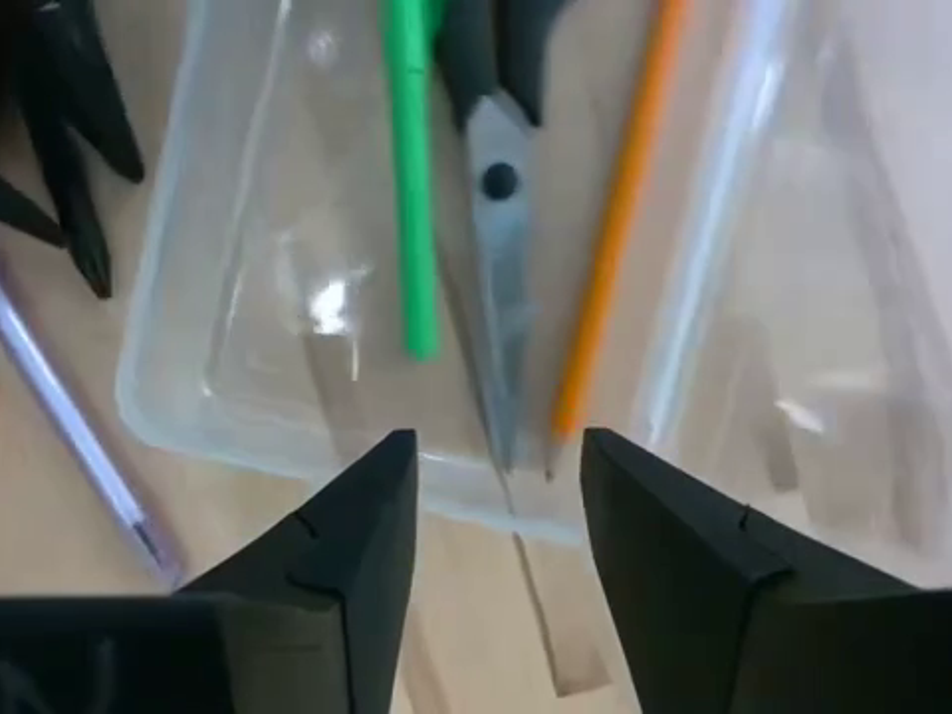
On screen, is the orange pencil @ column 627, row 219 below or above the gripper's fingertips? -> Above
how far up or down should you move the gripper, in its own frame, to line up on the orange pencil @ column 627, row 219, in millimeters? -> Up by 28 mm
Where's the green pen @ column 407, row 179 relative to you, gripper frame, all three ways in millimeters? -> Left by 23 mm, up by 40 mm, forward by 82 mm
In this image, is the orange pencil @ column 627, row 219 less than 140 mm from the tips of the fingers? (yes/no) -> Yes
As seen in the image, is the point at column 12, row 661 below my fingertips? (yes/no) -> Yes
